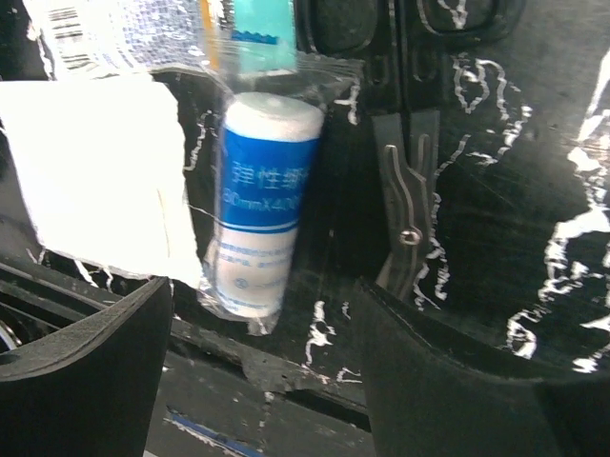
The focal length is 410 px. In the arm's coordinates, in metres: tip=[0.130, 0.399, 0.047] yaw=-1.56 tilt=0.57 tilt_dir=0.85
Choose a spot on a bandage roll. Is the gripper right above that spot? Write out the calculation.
Bandage roll: at (267, 209)
Spot straight below the gripper: (266, 277)
Error right in the image ≈ 0.001 m
Error up in the image ≈ 0.029 m
Image right, in the arm's axes = (cos(yaw), sin(yaw)) = (cos(-1.56), sin(-1.56)) = (0.011, -1.000)
Image up, in the arm's axes = (-sin(yaw), cos(yaw)) = (1.000, 0.011)
Move = error right × image right + error up × image up = 0.001 × (0.011, -1.000) + 0.029 × (1.000, 0.011) = (0.029, -0.001) m
Target = tip + move = (0.130, 0.399) + (0.029, -0.001) = (0.159, 0.398) m
Length of the move = √(0.029² + (-0.001)²) = 0.029 m
Lined up (within 0.02 m)? 0.029 ≥ 0.02, so no
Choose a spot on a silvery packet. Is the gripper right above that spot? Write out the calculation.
Silvery packet: at (118, 29)
Spot straight below the gripper: (266, 277)
Error right in the image ≈ -0.060 m
Error up in the image ≈ 0.082 m
Image right, in the arm's axes = (cos(yaw), sin(yaw)) = (cos(-1.56), sin(-1.56)) = (0.011, -1.000)
Image up, in the arm's axes = (-sin(yaw), cos(yaw)) = (1.000, 0.011)
Move = error right × image right + error up × image up = -0.060 × (0.011, -1.000) + 0.082 × (1.000, 0.011) = (0.081, 0.061) m
Target = tip + move = (0.130, 0.399) + (0.081, 0.061) = (0.211, 0.460) m
Length of the move = √(0.081² + 0.061²) = 0.101 m
Lined up (within 0.02 m)? 0.101 ≥ 0.02, so no
